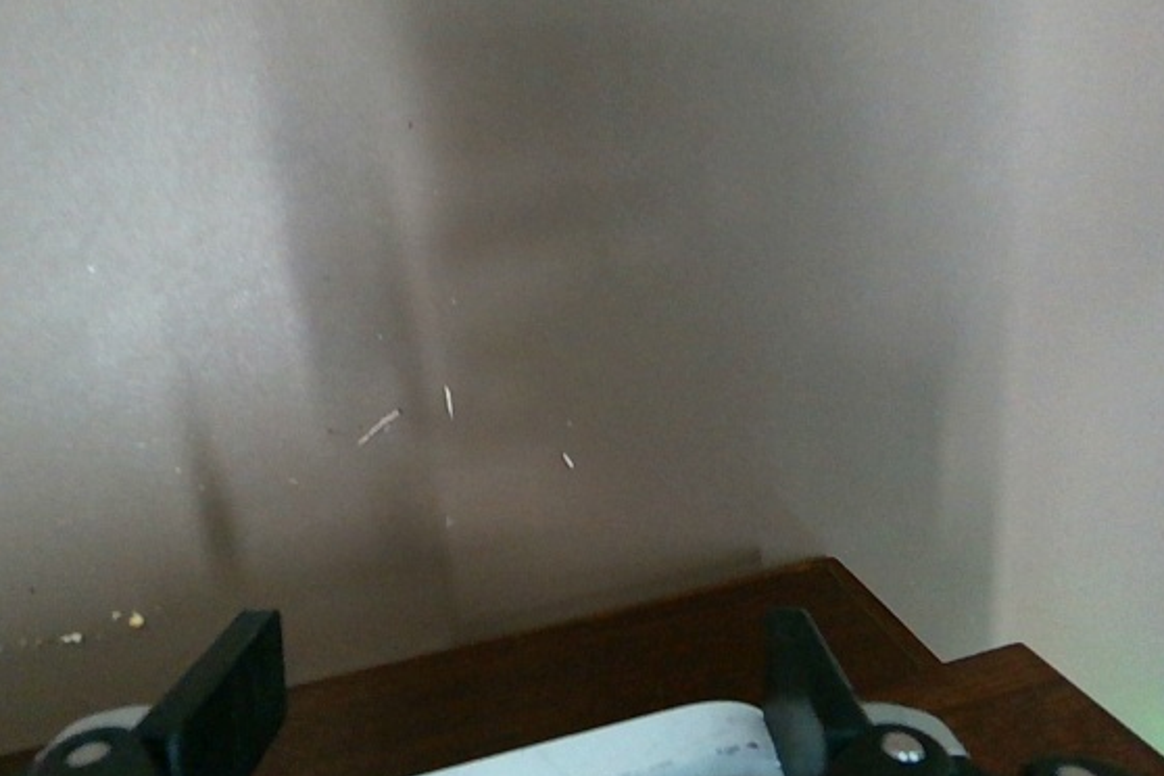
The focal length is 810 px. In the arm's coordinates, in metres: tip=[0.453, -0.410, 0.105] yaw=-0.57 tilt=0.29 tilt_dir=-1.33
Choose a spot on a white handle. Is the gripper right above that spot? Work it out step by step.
White handle: pixel (587, 772)
Going straight down, the gripper lands at: (468, 418)
Error right in the picture ~ 0.006 m
Error up in the picture ~ -0.006 m
Picture right, in the arm's axes = (cos(yaw), sin(yaw)) = (cos(-0.57), sin(-0.57)) = (0.842, -0.540)
Picture up, in the arm's axes = (-sin(yaw), cos(yaw)) = (0.540, 0.842)
Move = error right * picture right + error up * picture up = 0.006 * (0.842, -0.540) + (-0.006) * (0.540, 0.842) = (0.002, -0.008) m
New position = tip + move = (0.453, -0.410) + (0.002, -0.008) = (0.455, -0.418) m
Distance to move = sqrt(0.002**2 + (-0.008)**2) = 0.008 m
Lined up (within 0.02 m)? 0.008 < 0.02, so yes
